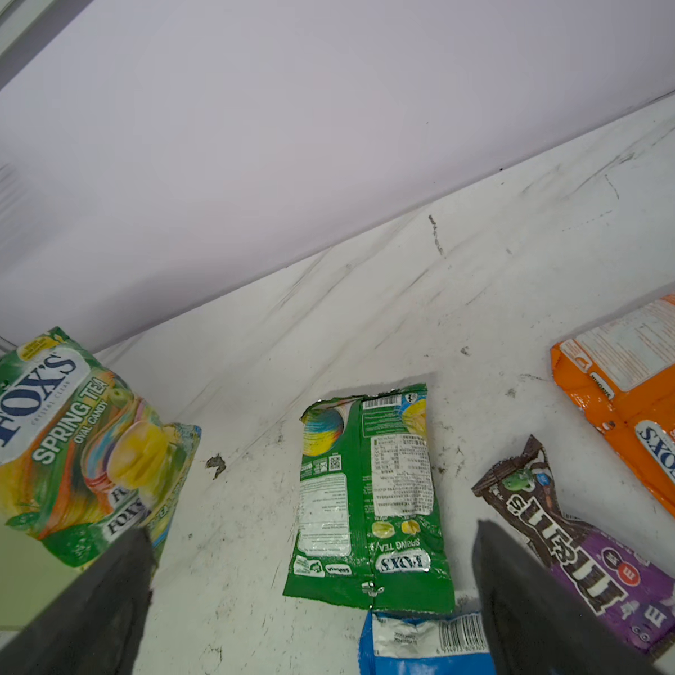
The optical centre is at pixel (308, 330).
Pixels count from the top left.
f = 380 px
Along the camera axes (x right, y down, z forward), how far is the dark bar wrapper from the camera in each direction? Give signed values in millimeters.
[187, 145, 213]

